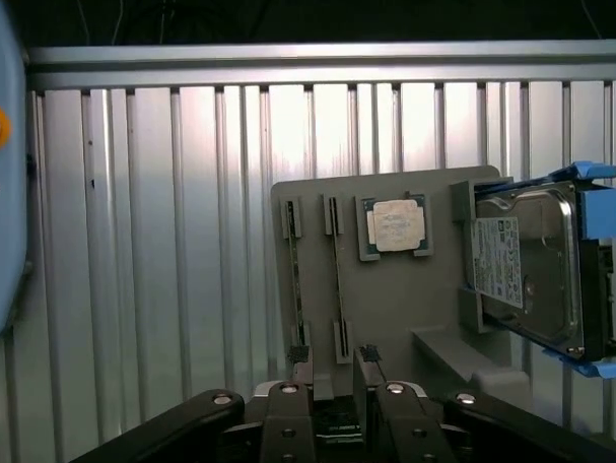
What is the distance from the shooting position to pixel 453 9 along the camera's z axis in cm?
118.6

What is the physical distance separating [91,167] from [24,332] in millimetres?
162

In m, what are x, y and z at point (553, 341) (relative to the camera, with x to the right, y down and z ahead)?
(0.147, 0.066, 0.234)

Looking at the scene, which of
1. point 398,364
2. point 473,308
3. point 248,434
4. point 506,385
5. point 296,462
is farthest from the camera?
point 398,364

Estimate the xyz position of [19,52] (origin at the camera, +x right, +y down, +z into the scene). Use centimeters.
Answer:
(-23.5, -14.6, 32.8)

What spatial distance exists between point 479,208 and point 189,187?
0.249 metres

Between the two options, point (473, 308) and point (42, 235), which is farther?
point (42, 235)

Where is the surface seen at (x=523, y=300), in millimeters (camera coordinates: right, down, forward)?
(144, 46, 262)

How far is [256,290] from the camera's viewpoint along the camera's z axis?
14.26 inches

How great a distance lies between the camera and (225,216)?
0.363 metres

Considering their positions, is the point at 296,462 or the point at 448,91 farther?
the point at 448,91

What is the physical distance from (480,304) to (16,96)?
1.348 feet

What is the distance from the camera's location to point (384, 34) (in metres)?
1.161

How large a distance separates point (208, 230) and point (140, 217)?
6.2 centimetres

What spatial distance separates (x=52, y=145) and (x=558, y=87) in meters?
0.466

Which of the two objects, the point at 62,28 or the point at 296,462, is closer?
the point at 296,462

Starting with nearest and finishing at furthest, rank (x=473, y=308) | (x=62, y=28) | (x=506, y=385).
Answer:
(x=506, y=385) < (x=473, y=308) < (x=62, y=28)

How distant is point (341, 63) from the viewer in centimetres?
36.3

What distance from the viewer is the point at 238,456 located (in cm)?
9.6

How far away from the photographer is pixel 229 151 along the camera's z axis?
0.361m

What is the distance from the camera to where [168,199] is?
0.361 m

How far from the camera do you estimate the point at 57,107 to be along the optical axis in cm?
36.0

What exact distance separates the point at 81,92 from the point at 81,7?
3.578 ft
